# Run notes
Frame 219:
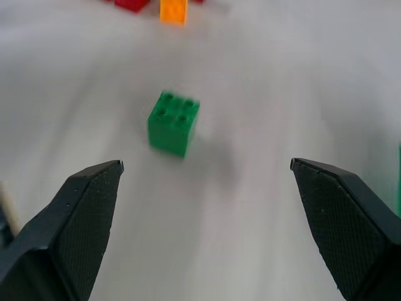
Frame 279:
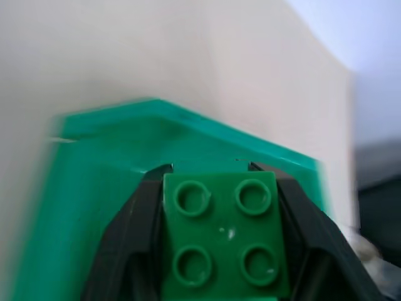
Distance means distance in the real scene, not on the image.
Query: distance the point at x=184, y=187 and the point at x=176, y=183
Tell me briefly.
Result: The distance is about 0.3 centimetres.
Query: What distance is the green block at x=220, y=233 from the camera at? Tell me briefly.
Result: It's roughly 6.5 centimetres from the lens.
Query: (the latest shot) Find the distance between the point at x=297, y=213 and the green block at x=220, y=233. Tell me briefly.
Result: Close to 2.0 centimetres.
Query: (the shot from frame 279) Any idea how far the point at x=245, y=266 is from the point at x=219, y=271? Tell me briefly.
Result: Around 0.7 centimetres, point to point.
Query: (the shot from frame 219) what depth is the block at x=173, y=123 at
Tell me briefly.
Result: That's 17.0 centimetres.
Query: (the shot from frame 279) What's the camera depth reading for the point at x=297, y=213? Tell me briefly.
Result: 6.4 centimetres from the camera.
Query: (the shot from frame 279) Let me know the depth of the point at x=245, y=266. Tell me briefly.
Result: I'd estimate 6.3 centimetres.
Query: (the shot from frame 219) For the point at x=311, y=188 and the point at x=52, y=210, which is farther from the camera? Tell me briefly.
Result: My answer is the point at x=311, y=188.
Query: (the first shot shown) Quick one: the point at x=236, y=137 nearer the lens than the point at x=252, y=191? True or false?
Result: false
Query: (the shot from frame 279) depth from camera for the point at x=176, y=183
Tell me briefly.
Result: Its depth is about 7.0 centimetres.
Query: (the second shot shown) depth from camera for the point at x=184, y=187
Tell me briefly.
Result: Its depth is about 6.8 centimetres.
